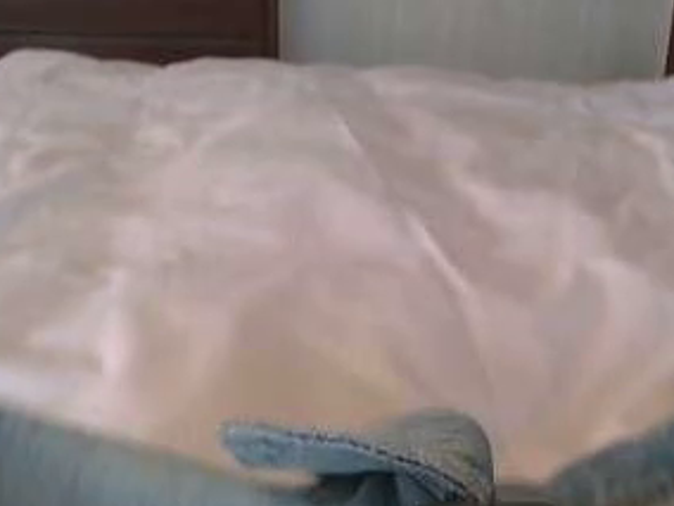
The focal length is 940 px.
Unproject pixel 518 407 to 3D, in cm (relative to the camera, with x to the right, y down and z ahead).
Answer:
(10.1, 8.5, 50.8)

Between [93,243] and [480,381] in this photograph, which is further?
[93,243]

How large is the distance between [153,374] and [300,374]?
0.075 metres

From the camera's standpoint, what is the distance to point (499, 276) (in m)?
0.639

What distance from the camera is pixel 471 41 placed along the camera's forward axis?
3.500 meters

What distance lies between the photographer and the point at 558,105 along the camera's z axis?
1355mm

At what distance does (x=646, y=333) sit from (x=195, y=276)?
0.290 metres

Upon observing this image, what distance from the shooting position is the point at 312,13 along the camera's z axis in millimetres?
3386

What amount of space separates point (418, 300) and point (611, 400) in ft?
0.458

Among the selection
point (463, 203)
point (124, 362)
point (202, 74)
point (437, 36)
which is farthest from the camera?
point (437, 36)

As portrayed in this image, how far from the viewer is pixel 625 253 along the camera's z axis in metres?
0.666

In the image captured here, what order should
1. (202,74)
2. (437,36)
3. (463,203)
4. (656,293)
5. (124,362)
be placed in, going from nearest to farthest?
(124,362), (656,293), (463,203), (202,74), (437,36)

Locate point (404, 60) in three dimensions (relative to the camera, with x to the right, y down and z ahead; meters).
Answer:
(0.255, -0.705, 3.486)

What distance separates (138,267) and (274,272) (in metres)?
0.095

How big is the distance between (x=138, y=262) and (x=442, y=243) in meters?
0.217

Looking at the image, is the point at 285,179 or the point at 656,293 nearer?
the point at 656,293

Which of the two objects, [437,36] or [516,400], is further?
[437,36]

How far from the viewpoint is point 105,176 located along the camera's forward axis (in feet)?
2.896

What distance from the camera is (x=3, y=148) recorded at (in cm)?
93.6

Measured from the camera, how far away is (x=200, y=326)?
1.755ft

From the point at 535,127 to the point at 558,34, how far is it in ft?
8.255

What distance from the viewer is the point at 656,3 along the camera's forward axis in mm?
3556

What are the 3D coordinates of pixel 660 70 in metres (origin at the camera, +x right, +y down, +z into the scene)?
(1.283, -0.724, 3.643)
